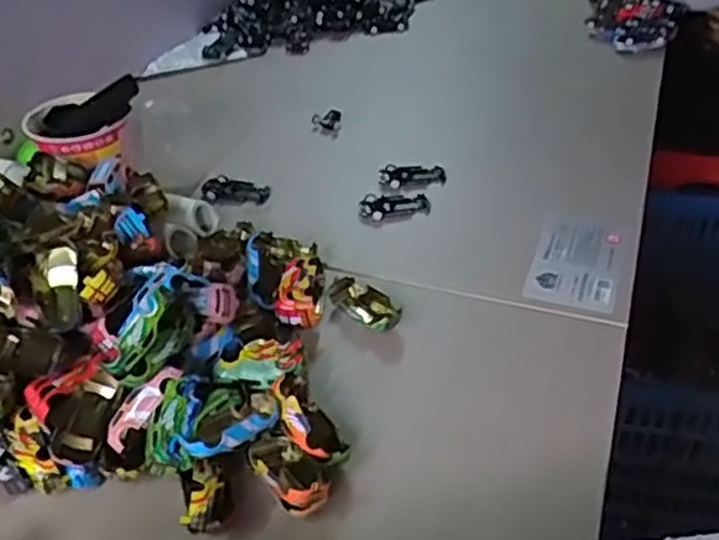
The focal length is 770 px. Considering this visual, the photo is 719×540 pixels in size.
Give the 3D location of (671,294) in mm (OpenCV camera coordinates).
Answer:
(452, 35, 1107)

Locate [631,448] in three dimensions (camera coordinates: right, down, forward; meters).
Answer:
(0.336, 0.220, 0.941)

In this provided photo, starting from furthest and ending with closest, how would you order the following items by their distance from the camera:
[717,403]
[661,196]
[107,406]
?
[661,196], [717,403], [107,406]

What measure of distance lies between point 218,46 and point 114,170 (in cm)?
30.5

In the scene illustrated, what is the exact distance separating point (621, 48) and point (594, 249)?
0.876 ft

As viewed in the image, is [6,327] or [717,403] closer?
[6,327]

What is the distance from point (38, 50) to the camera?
1.05 metres

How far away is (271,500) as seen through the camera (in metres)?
0.45

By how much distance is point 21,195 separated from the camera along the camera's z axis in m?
0.62

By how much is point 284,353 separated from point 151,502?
12.3cm

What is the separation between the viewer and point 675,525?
1.00m

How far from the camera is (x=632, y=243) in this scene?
59.7 centimetres

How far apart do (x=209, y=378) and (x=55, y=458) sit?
0.329 feet

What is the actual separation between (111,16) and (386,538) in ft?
2.61

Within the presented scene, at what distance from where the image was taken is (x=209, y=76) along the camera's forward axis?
874mm

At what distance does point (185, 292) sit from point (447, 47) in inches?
19.33

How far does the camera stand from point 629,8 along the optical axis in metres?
0.76

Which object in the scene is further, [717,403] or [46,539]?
[717,403]

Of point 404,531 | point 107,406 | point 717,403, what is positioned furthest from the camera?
point 717,403

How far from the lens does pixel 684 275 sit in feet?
3.60

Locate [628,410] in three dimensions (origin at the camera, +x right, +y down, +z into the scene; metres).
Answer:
(0.313, 0.164, 0.890)

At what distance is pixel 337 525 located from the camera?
438 millimetres

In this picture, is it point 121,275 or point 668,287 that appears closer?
point 121,275
